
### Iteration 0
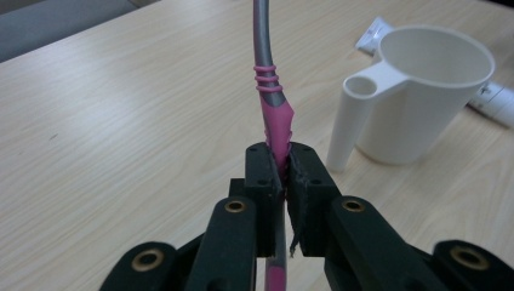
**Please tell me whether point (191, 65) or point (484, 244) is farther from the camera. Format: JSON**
{"value": "point (191, 65)"}

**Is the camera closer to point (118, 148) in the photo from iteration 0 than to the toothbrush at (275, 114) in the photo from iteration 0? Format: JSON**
{"value": false}

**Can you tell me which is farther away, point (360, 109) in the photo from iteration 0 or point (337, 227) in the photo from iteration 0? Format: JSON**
{"value": "point (360, 109) in the photo from iteration 0"}


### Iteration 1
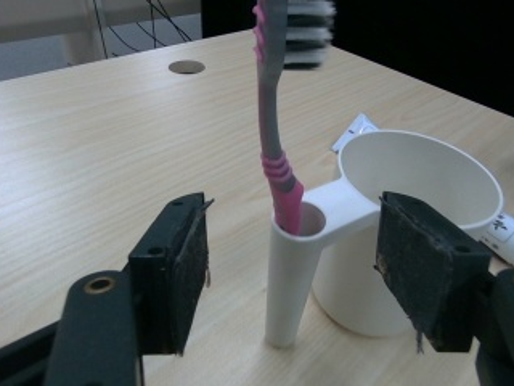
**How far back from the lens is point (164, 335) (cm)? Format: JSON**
{"value_cm": 7.5}


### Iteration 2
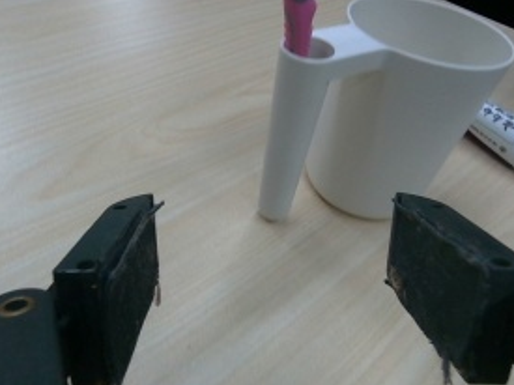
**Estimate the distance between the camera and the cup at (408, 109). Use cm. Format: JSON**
{"value_cm": 17.7}

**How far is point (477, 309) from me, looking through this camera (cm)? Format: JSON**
{"value_cm": 7.1}

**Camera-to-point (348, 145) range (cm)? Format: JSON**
{"value_cm": 20.3}

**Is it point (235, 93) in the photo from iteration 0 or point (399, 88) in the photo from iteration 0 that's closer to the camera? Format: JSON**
{"value": "point (399, 88) in the photo from iteration 0"}

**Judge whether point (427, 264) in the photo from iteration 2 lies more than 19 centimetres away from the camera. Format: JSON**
{"value": false}

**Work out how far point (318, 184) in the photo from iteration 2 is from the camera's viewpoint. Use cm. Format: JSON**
{"value_cm": 23.5}

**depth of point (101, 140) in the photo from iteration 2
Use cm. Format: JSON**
{"value_cm": 24.8}

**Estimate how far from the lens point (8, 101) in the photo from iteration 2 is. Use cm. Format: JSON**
{"value_cm": 26.1}

